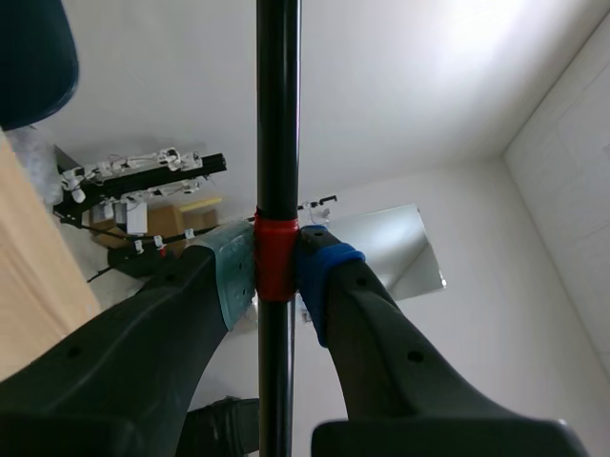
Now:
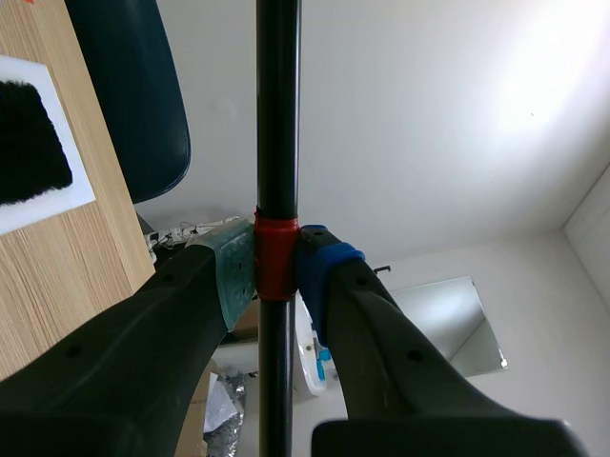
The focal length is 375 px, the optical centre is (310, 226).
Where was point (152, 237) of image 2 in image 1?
[77, 173]
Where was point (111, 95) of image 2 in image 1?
out of view
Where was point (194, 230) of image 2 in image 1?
[126, 164]
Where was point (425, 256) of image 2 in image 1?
[372, 185]
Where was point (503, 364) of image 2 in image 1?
[443, 283]
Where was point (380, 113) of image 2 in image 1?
[323, 29]
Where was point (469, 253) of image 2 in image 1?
[415, 181]
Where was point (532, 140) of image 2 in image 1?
[479, 62]
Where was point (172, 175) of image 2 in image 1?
[56, 93]
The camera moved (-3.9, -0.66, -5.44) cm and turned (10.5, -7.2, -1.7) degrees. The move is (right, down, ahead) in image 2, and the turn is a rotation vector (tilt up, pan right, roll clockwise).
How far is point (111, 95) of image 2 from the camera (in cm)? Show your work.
In image 1: out of view, so can't triangulate
Depth by eye ≈ 53.6 cm
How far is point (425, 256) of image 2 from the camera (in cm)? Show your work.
In image 1: (372, 185)
Lens distortion: small
With the camera's turn undone = (372, 185) rotated by (-10.5, 7.2, 1.7) degrees = (422, 256)
Parallax in x = 422 − 425 = -3 px, too small to triangulate
Depth by eye ≈ 234.9 cm
